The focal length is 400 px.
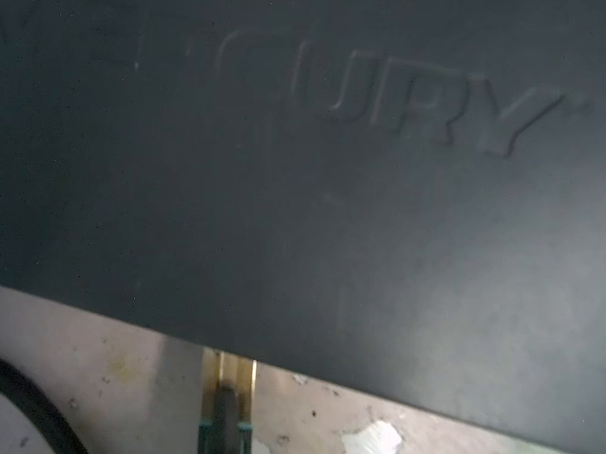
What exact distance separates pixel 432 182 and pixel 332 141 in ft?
0.06

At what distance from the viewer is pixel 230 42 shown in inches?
3.05

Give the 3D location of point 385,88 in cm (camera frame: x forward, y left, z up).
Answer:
(8.0, -1.4, 2.3)

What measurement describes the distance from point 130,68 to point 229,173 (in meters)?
0.03

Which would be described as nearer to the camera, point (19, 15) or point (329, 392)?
point (19, 15)

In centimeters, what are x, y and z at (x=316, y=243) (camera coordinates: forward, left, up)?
(8.0, -0.2, -0.3)

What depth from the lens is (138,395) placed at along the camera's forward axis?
0.10m

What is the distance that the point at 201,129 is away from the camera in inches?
3.10

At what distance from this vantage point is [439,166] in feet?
0.26

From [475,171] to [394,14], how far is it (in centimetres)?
3.0

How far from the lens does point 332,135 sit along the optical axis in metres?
0.08

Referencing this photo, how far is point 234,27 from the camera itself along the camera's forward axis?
77 mm

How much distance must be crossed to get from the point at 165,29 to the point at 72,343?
77 millimetres

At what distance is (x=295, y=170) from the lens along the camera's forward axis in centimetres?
8.0

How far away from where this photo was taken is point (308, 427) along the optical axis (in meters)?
0.10

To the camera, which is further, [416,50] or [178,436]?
[178,436]

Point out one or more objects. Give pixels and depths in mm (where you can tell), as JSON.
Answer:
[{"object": "flat black box marked MERCURY", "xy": [280, 137], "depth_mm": 79}, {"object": "plug", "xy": [228, 398]}]
